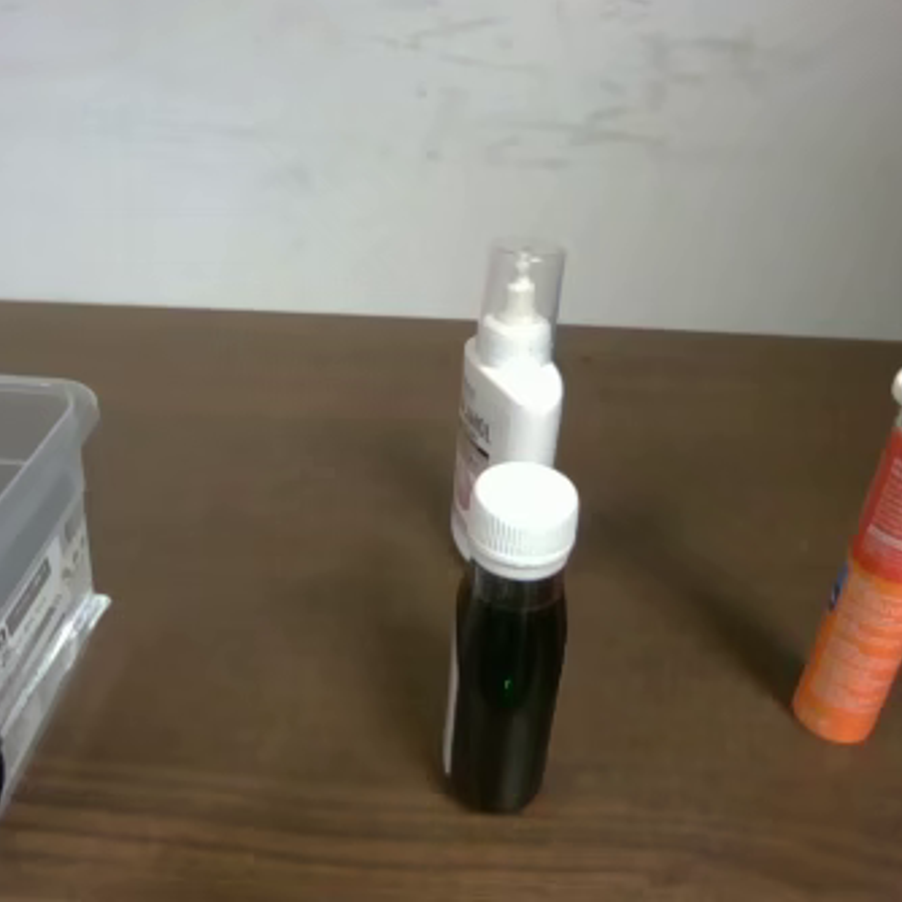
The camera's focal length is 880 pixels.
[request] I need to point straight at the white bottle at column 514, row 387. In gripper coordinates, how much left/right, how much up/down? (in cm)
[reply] right 3.5, then down 6.0
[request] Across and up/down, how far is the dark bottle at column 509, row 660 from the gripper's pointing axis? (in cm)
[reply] right 2.5, then down 9.5
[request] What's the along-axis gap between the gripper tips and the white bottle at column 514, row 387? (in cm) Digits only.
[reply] 23.9
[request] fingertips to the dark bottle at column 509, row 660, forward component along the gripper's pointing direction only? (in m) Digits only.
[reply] 0.124
